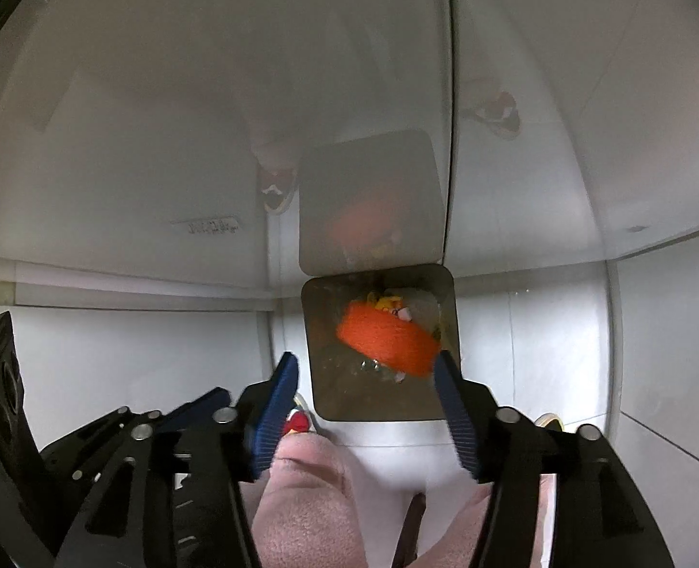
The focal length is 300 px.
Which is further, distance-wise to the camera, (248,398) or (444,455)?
(444,455)

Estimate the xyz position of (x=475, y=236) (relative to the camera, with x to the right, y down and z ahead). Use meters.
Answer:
(0.106, -0.041, 0.232)

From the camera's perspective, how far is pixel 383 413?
13.95 inches

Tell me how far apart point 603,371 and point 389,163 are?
2.569 ft

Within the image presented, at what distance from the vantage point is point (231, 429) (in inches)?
2.83

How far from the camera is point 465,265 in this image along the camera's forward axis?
1.367ft

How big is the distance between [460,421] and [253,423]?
2.45 inches

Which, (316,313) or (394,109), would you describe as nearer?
(394,109)

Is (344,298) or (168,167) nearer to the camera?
(168,167)

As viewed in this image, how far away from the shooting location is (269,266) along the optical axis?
11.66 inches

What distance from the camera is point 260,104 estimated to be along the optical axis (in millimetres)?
64

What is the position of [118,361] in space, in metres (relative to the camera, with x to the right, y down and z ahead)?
(-0.344, 0.114, 0.330)

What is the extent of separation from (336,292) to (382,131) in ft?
0.995

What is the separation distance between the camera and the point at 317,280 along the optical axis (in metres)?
0.379

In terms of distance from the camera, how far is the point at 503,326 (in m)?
0.607

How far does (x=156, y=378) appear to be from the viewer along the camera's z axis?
15.55 inches

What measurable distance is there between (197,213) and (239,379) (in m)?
0.563

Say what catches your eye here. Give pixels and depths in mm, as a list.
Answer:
- white wall (170, 113): 58 mm
